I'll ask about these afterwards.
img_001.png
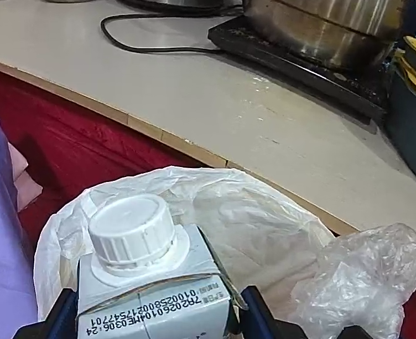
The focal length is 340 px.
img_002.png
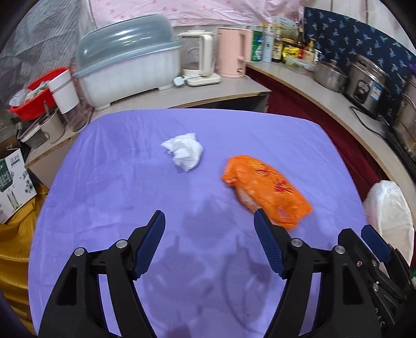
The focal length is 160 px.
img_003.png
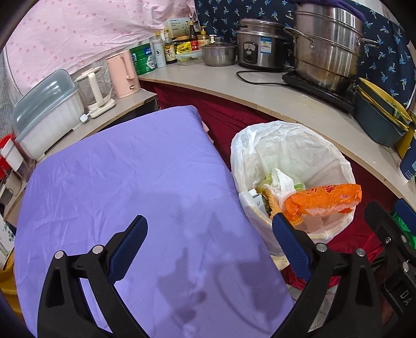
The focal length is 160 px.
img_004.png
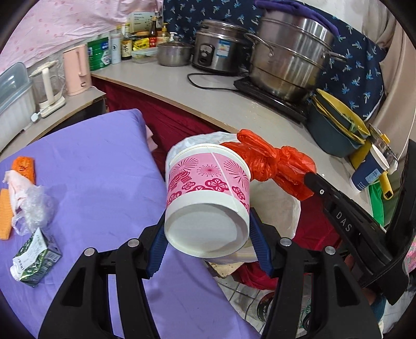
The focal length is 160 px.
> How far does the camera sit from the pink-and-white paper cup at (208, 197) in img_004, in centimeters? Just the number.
8.2
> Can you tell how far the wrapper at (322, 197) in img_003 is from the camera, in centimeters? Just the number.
20.0
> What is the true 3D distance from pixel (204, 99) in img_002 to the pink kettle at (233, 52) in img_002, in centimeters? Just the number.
29.8
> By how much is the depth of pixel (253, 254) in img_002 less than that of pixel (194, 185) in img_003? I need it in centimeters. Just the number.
9.6
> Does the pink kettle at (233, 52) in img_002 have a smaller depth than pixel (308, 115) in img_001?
No
